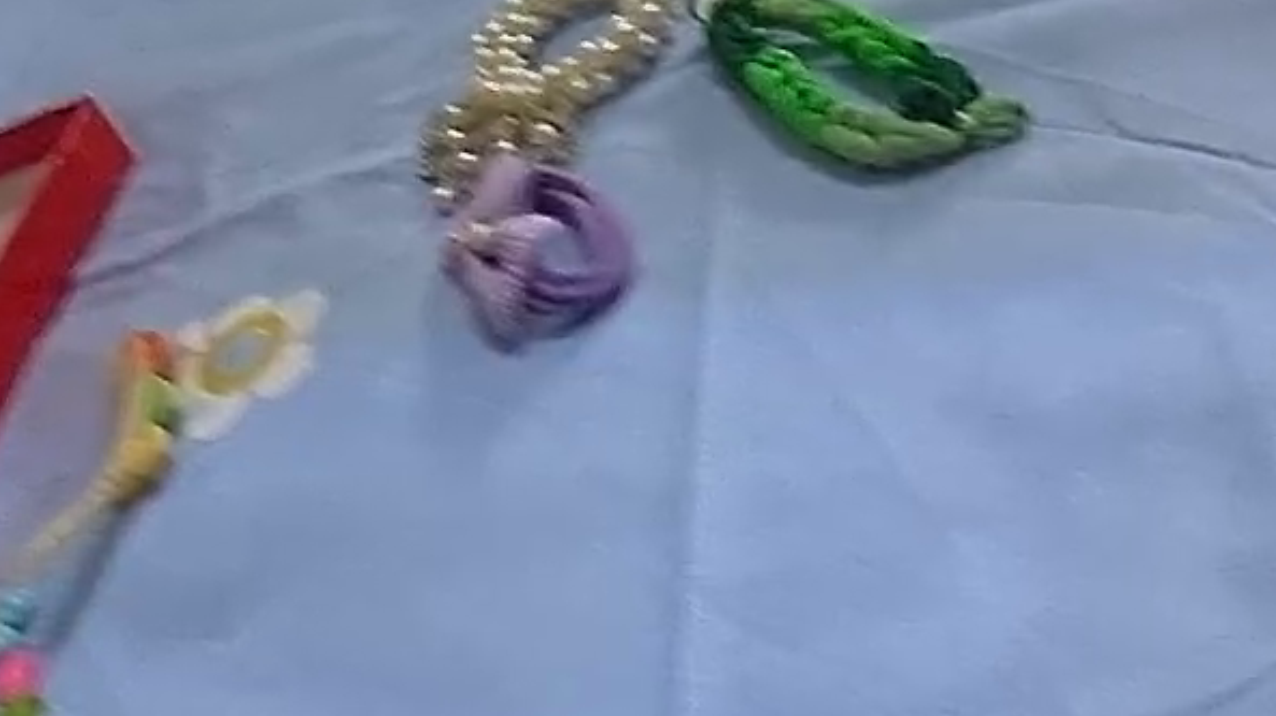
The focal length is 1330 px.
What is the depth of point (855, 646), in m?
0.197
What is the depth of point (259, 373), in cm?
29.1
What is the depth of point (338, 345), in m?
0.287
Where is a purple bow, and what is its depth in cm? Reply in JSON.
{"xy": [536, 252], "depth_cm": 25.6}
